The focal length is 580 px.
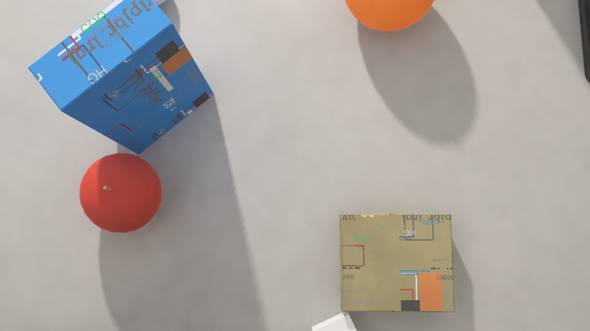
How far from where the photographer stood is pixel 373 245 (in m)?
0.448

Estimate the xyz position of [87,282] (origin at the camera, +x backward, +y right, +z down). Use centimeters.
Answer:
(-47.8, -17.3, 9.7)

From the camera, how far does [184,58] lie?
0.393 meters

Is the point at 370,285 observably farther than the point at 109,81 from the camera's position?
Yes

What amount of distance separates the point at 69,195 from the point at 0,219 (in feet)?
0.204

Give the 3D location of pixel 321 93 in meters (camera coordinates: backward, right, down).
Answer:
(-0.497, 0.022, -0.062)

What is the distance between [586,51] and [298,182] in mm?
263

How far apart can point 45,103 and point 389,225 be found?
0.311 meters

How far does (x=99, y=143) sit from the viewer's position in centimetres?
49.4

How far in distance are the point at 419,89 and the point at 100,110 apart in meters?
0.265

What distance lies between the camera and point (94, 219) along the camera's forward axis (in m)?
0.439

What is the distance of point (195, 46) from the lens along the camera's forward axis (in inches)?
19.89

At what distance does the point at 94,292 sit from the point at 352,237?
0.715 feet

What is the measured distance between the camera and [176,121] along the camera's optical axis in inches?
19.16

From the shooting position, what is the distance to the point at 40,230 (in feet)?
1.590

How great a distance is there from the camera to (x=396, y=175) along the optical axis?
0.486 m

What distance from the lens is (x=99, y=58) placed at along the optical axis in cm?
33.7

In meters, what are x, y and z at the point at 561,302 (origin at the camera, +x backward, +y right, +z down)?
(-0.470, 0.212, 0.109)

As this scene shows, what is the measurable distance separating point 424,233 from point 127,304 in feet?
0.810
